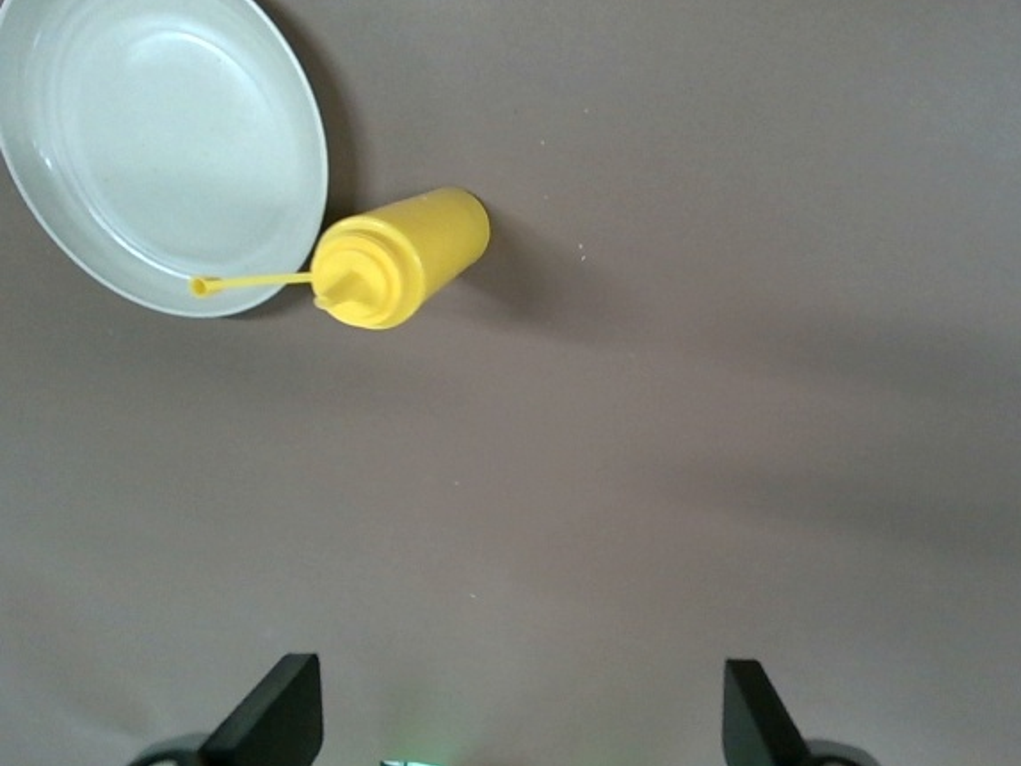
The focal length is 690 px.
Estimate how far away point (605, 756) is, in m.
0.573
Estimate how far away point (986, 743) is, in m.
0.519
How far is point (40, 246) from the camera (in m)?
0.448
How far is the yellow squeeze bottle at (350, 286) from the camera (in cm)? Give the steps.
Actual span ≈ 4.3 cm
Opposite edges: (330, 227), (364, 327)
Span in the image = √((364 − 330)² + (327 − 227)²) = 106 px
Depth = focal length × actual span / span in the image = 690 × 4.3 / 106 = 28.0 cm
